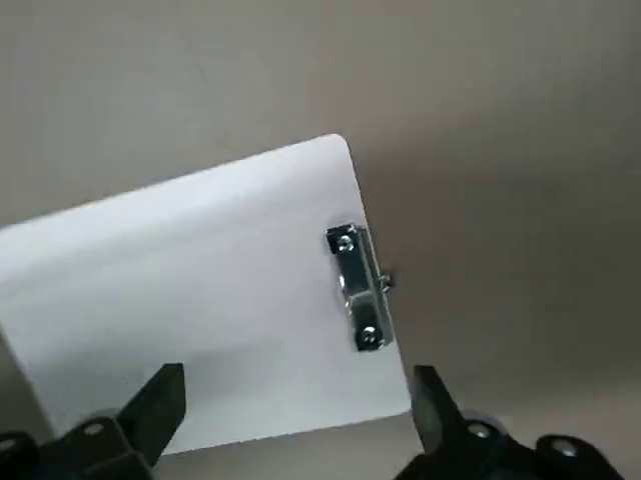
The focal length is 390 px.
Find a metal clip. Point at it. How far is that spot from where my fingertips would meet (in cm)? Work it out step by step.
Where the fingertips would meet: pixel (301, 371), depth ≈ 15.6 cm
Metal clip: pixel (366, 285), depth ≈ 27.9 cm
Forward = object depth - fingertip depth = 27.9 - 15.6 = 12.3 cm
Right of the fingertips ≈ 4.0 cm
Down from the fingertips ≈ -2.2 cm
Distance = √(forward² + right² + down²) = √(12.3² + 4.0² + (-2.2)²) = 13.1 cm
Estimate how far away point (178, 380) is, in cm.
13.8
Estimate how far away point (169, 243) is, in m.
0.288
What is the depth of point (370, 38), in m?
0.244
